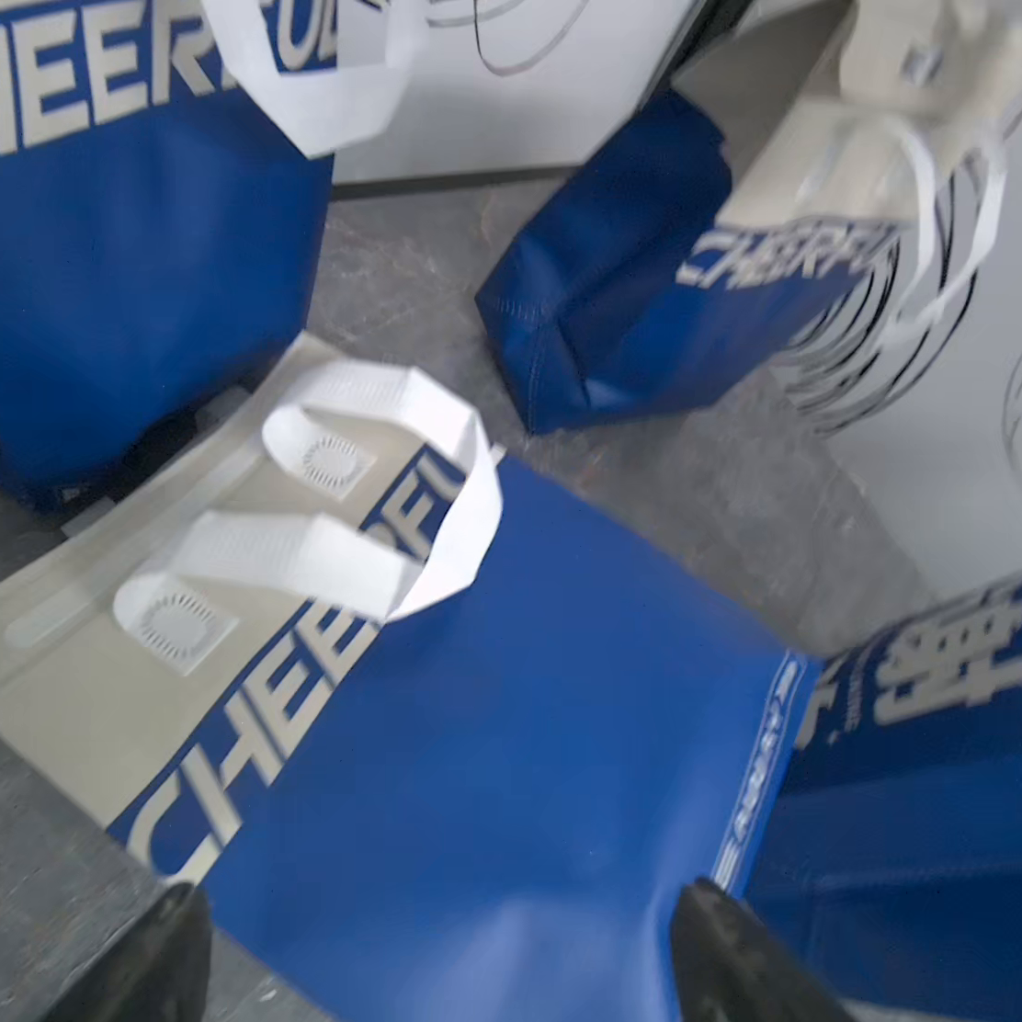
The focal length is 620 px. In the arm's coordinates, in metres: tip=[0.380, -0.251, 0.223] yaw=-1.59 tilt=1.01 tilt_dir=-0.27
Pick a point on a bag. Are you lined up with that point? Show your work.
Bag: at (447, 790)
Spot straight below the gripper: (313, 908)
Gap right in the image ≈ 0.036 m
Gap up in the image ≈ 0.031 m
Image right, in the arm's axes = (cos(yaw), sin(yaw)) = (cos(-1.59), sin(-1.59)) = (-0.019, -1.000)
Image up, in the arm's axes = (-sin(yaw), cos(yaw)) = (1.000, -0.019)
Move = gap right * image right + gap up * image up = 0.036 * (-0.019, -1.000) + 0.031 * (1.000, -0.019) = (0.030, -0.037) m
Goal = tip + move = (0.380, -0.251) + (0.030, -0.037) = (0.410, -0.288) m
Length of the move = sqrt(0.030^2 + (-0.037)^2) = 0.048 m
Lined up (within 0.02 m)? 0.048 >= 0.02, so no
